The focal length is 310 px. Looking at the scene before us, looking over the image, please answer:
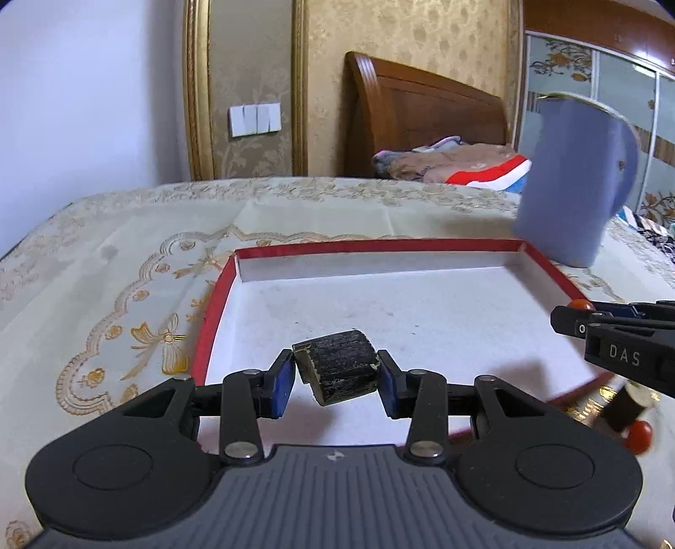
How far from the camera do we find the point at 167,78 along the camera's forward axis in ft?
2.179

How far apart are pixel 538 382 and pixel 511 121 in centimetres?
306.7

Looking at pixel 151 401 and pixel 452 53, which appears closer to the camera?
pixel 151 401

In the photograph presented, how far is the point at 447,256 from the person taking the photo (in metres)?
0.310

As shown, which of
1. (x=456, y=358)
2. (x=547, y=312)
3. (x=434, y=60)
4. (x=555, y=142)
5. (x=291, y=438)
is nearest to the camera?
(x=291, y=438)

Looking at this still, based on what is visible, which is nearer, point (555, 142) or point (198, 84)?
point (555, 142)

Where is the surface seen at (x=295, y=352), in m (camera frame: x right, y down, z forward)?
(-0.018, 0.032, 0.139)

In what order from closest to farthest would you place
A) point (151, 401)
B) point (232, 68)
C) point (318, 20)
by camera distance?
point (151, 401)
point (232, 68)
point (318, 20)

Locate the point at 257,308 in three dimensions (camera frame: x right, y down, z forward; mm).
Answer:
(-64, 23, 259)

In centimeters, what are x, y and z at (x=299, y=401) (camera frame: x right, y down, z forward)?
(-2.2, 7.6, 18.8)

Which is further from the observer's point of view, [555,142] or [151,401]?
[555,142]

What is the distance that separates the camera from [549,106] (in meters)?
0.297

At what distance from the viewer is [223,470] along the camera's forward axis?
2.07 inches

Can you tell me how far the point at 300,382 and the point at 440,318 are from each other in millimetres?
130

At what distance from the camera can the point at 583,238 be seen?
1.082 feet

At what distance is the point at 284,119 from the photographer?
910mm

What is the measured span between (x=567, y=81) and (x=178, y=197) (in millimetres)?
3766

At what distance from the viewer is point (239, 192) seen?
0.515 m

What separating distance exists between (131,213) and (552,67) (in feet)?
12.782

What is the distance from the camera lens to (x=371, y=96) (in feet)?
3.405

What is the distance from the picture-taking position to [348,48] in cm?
98.4

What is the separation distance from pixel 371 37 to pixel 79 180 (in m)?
1.195

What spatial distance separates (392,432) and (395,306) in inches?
4.73
